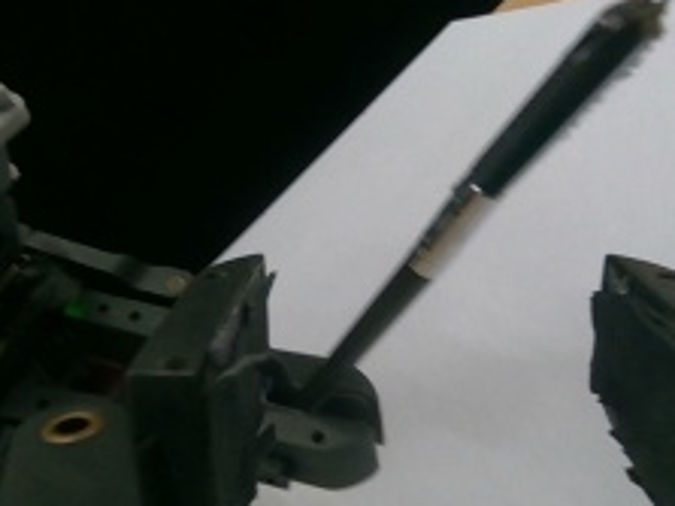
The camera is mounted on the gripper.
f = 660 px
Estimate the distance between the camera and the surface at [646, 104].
About 327 mm.

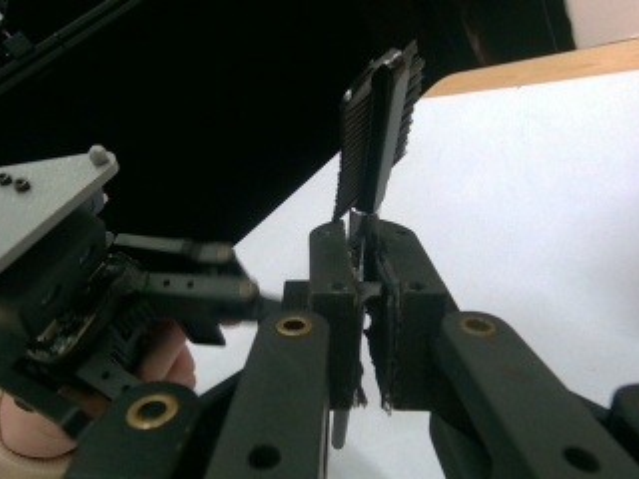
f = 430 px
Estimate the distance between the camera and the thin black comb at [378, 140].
About 91 mm.

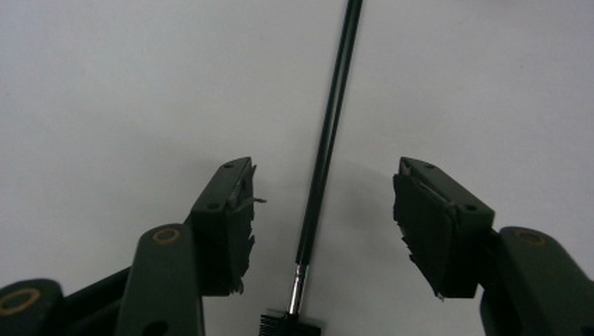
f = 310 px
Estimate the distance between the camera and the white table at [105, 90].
About 131 mm.

